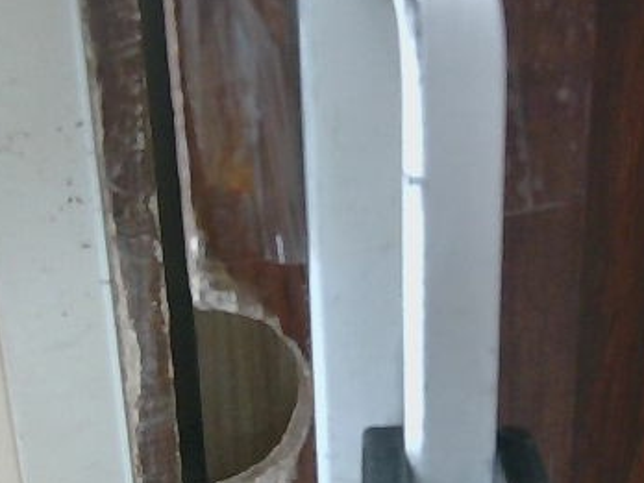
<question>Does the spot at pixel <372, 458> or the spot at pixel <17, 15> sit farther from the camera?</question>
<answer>The spot at pixel <17, 15>.</answer>
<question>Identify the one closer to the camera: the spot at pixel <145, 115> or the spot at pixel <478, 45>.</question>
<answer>The spot at pixel <478, 45>.</answer>
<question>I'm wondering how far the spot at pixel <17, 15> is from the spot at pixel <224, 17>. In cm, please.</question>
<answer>7.7 centimeters.</answer>
